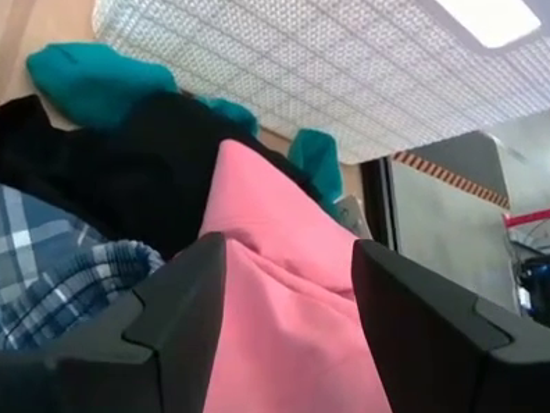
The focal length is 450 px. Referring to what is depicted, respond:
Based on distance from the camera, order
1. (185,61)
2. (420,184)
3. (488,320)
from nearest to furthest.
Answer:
(488,320)
(185,61)
(420,184)

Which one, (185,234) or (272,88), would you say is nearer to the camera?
(185,234)

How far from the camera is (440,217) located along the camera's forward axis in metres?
2.27

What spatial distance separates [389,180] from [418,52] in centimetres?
18.3

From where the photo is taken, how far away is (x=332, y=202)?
30.9 centimetres

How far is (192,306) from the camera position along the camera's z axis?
7.8 centimetres

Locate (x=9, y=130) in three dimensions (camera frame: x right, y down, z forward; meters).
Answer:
(-0.128, -0.037, 0.205)

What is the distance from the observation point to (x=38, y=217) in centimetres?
16.2

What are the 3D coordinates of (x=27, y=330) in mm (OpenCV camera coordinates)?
(-85, 42, 150)

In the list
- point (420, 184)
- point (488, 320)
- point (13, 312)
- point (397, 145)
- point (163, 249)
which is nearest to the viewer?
point (488, 320)

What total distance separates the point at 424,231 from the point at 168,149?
6.740 ft

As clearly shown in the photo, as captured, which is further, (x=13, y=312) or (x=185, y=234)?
(x=185, y=234)

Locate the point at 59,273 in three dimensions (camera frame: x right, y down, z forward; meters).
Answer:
(-0.076, 0.023, 0.154)

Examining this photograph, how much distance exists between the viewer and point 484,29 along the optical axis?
23.6 centimetres

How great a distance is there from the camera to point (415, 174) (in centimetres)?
221.2

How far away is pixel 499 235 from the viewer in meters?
2.68

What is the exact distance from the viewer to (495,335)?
66 millimetres

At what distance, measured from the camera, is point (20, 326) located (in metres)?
0.15

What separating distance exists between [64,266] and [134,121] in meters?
0.08

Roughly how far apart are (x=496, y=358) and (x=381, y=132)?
30.4cm

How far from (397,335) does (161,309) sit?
45mm

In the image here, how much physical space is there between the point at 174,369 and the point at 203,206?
0.14 meters

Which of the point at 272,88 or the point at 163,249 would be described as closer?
the point at 163,249
